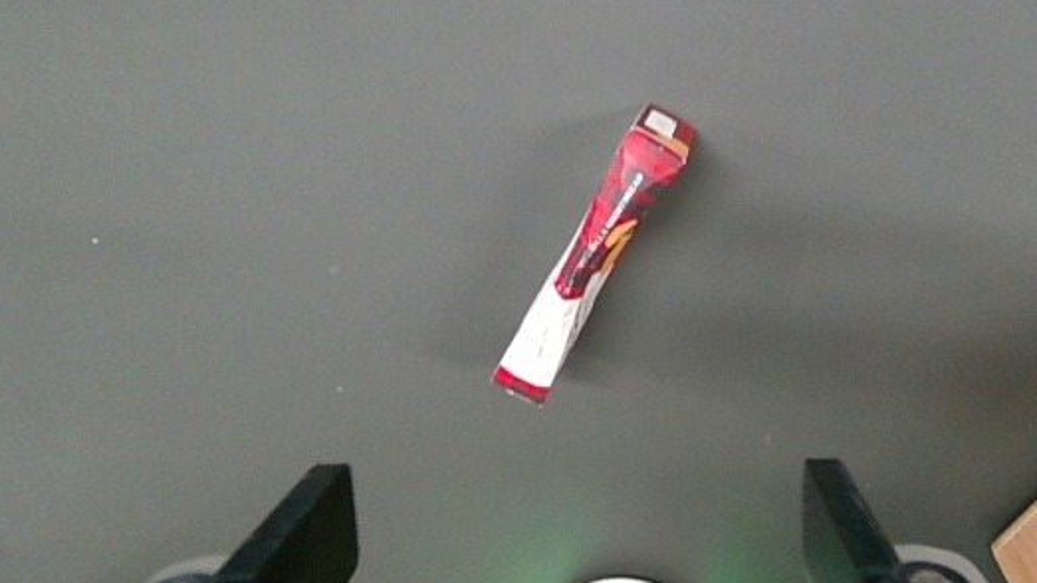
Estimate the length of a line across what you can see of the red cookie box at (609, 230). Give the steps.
Physical size ≈ 23.4 cm
Edges: (519, 395), (673, 115)
Size in pixels = sqrt((673 - 519)^2 + (395 - 115)^2) = 320 px
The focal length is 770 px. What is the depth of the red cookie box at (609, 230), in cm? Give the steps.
Distance from the camera = focal length * physical size / size in pixels = 770 * 23.4 / 320 = 56.3 cm
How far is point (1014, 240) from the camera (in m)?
0.582
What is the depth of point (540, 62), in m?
0.571
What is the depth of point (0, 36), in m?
0.602
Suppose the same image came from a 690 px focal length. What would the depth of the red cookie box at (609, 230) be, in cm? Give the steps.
Distance from the camera = focal length * physical size / size in pixels = 690 * 23.4 / 320 = 50.5 cm
